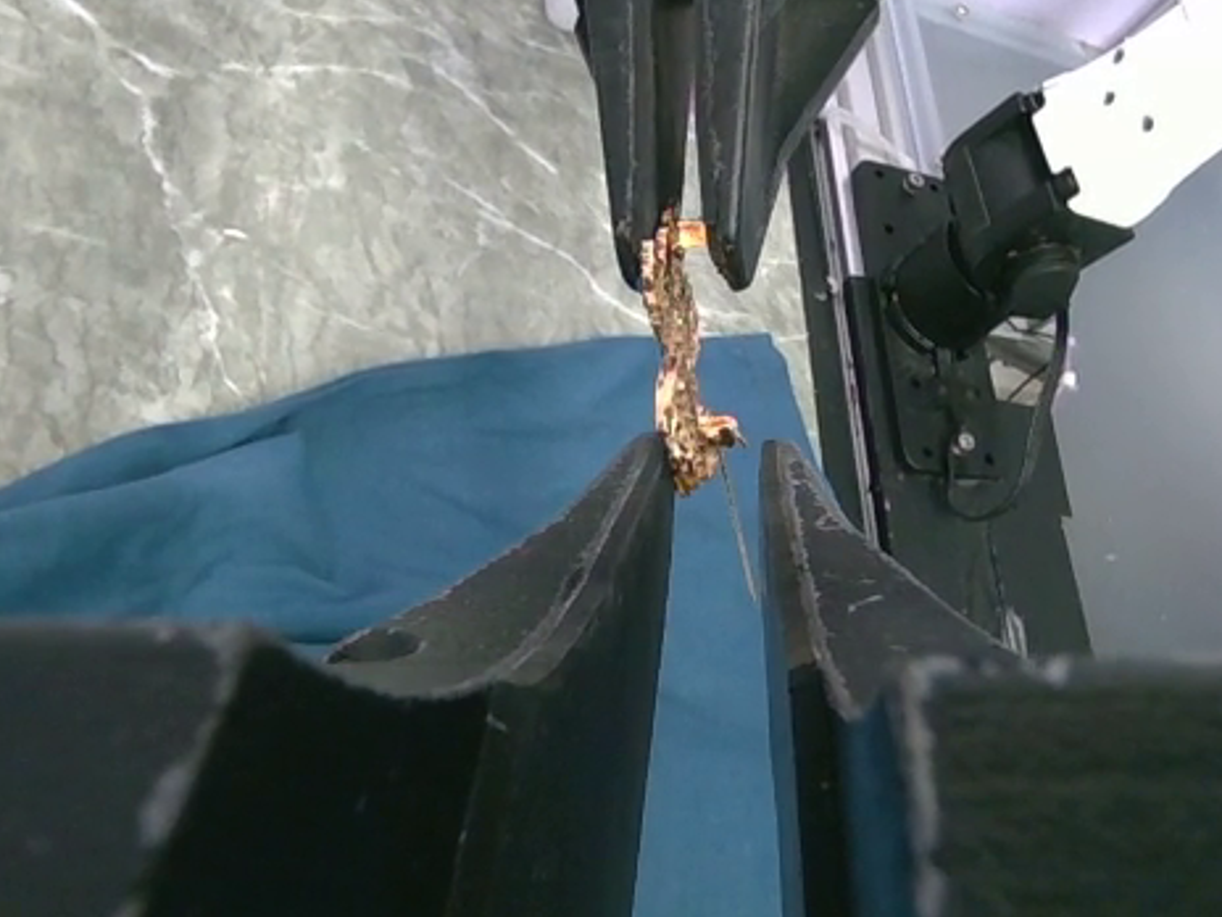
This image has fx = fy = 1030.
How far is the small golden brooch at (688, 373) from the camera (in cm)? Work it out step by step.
Actual size ≈ 3.7 cm
Edge pixels: (661, 216), (707, 478)
Apparent size = √((707 − 661)² + (478 − 216)²) = 266 px
Depth = focal length × actual size / apparent size = 1030 × 3.7 / 266 = 14.3 cm
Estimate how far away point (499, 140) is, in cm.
52.0
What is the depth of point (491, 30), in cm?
55.3
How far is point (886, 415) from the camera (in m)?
0.543
